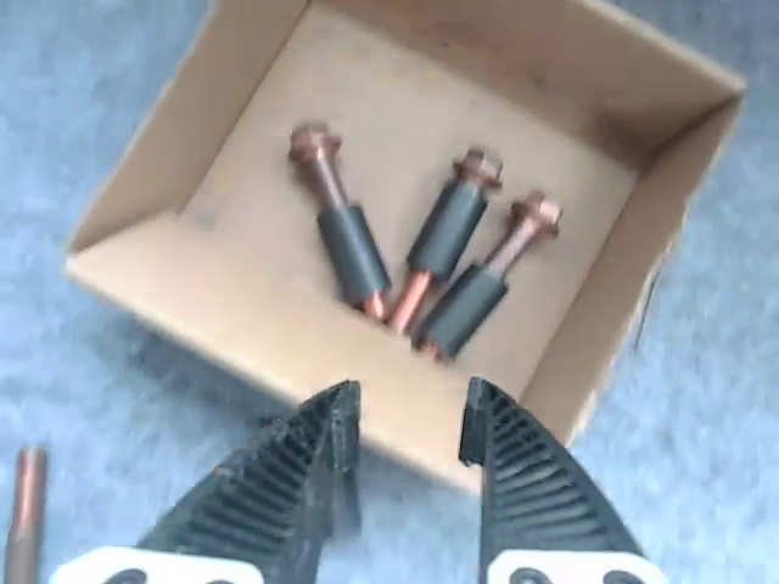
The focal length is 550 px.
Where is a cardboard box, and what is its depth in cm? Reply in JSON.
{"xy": [601, 114], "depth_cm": 21.2}
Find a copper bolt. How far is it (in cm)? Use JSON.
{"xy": [537, 213], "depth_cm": 19.5}
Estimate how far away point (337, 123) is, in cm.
21.0
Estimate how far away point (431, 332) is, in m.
0.191
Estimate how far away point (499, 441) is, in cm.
9.9
